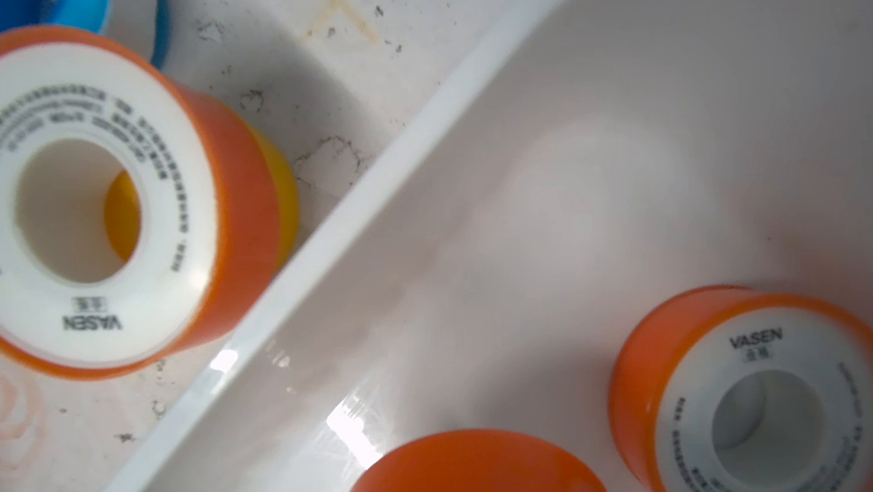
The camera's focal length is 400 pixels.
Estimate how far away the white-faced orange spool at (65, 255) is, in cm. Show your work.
True span: about 7.3 cm
Endpoints: (9, 355), (166, 78)
Apparent span = sqrt((166 - 9)^2 + (355 - 78)^2) = 318 px
Distance from the camera = focal length * true span / apparent span = 400 * 7.3 / 318 = 9.2 cm
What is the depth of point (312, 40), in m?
0.13
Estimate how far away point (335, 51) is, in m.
0.13
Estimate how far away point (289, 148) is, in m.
0.13
